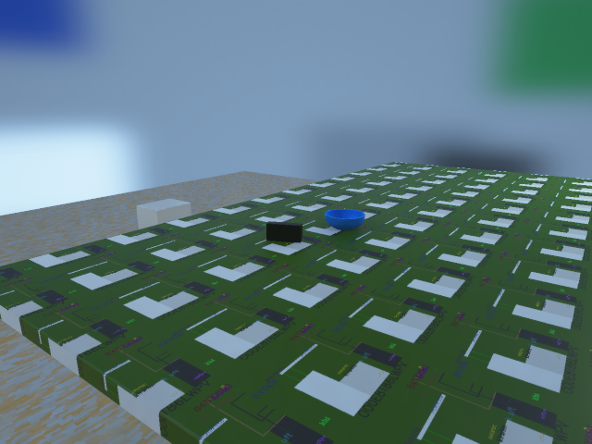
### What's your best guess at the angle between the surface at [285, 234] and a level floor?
90°

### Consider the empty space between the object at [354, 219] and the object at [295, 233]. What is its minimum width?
9.2 cm

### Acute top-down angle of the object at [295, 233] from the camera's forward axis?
77°

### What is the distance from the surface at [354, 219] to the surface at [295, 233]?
14.7 cm

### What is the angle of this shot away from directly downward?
74°

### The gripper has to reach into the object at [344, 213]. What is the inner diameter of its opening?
8.3 cm

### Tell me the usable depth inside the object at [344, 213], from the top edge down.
2.9 cm

